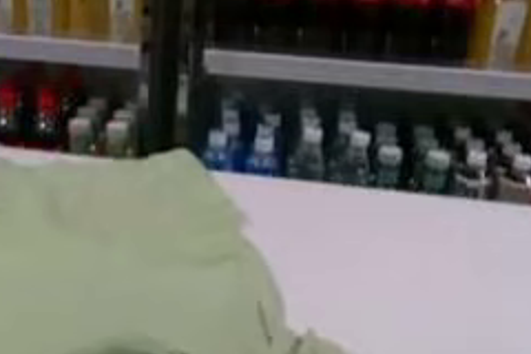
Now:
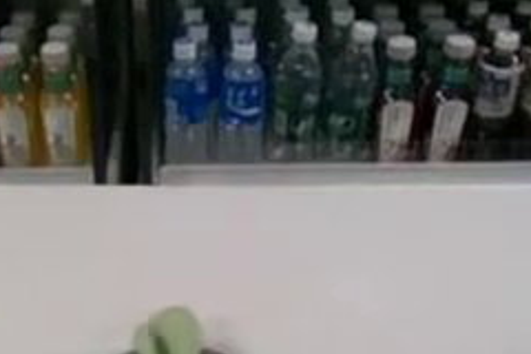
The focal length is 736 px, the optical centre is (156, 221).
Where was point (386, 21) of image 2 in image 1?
[384, 134]
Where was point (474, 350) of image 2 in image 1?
[263, 232]
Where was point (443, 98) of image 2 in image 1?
hidden
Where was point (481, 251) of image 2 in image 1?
[293, 203]
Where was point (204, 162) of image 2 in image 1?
hidden
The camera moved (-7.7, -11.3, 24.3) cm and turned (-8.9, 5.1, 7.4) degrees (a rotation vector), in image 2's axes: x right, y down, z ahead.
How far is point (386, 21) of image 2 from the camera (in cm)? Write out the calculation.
In image 1: (384, 134)
Lens distortion: small
Corrected for the turn = (384, 134) rotated by (8.9, -5.1, -7.4) degrees = (300, -7)
Shift in x = 300 − 386 = -86 px
Pixels from centre = 300 − 156 = 144 px
Depth = (focal length × move right − pixels from centre × move ahead) / shift = (736 × (-7.7) − 144 × 24.3) / (-86) = (-5667.2 − 3499.2) / (-86) = -9166.4 / (-86) = 106.6 cm
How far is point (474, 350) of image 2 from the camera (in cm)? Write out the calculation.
In image 1: (263, 232)
Lens distortion: small
Corrected for the turn = (263, 232) rotated by (8.9, -5.1, -7.4) degrees = (191, 108)
Shift in x = 191 − 474 = -283 px
Pixels from centre = 191 − 156 = 35 px
Depth = (focal length × move right − pixels from centre × move ahead) / shift = (736 × (-7.7) − 35 × 24.3) / (-283) = (-5667.2 − 850.5) / (-283) = -6517.7 / (-283) = 23.0 cm
